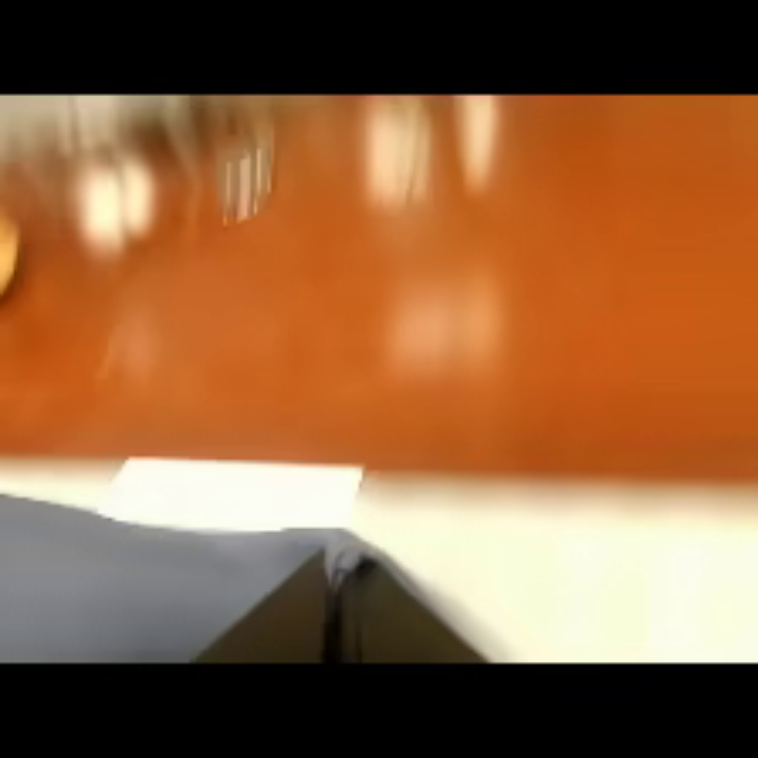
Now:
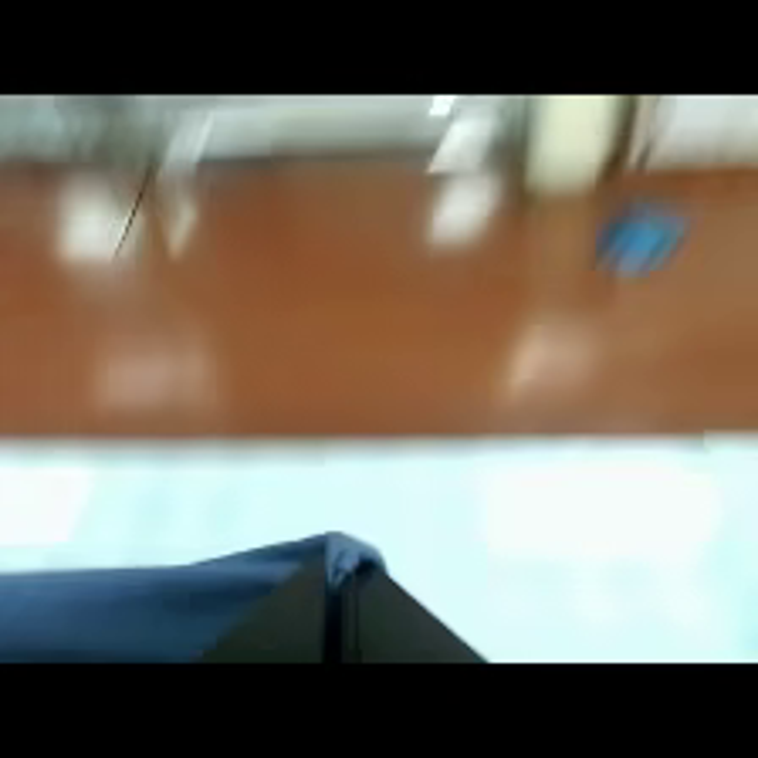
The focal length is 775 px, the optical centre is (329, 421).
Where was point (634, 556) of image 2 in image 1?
out of view
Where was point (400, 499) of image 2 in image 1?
[654, 588]
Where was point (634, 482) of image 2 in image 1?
out of view
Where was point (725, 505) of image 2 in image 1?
out of view
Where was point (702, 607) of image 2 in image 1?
out of view
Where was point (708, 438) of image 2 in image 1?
out of view
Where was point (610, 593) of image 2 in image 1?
out of view
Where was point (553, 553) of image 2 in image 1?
out of view
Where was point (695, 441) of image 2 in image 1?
out of view
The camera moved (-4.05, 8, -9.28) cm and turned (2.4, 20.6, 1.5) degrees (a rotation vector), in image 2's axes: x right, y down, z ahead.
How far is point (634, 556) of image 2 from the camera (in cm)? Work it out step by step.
In image 1: out of view, so can't triangulate
Estimated depth ≈ 68.8 cm
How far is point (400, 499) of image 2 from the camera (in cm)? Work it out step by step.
In image 1: (654, 588)
Lens distortion: small
Corrected for the turn = (654, 588) rotated by (-2.4, -20.6, -1.5) degrees = (364, 604)
Shift in y = 604 − 499 = 105 px
Pixels from centre = 604 − 421 = 183 px
Depth = (focal length × move down − pixels from centre × move ahead) ÷ shift = (775 × 8 − 183 × (-9.28)) ÷ 105 = (6200 − (-1698.24)) ÷ 105 = 7898.24 ÷ 105 = 75.2 cm
